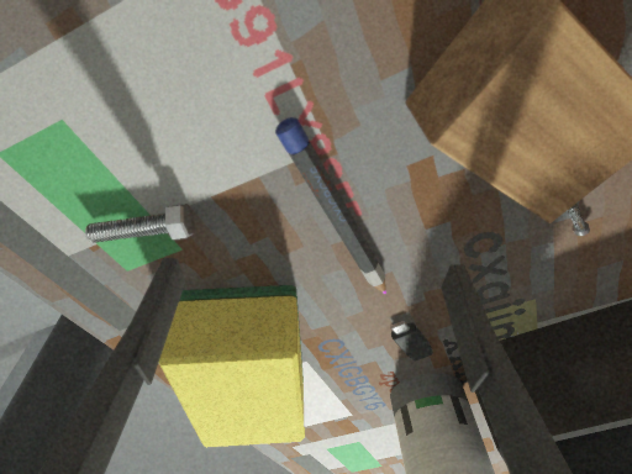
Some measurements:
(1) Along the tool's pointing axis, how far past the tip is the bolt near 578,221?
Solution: approximately 0.031 m
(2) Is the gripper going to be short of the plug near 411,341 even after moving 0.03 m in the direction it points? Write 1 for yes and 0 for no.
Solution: 0
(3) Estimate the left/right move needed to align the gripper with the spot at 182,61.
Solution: left by 0.041 m
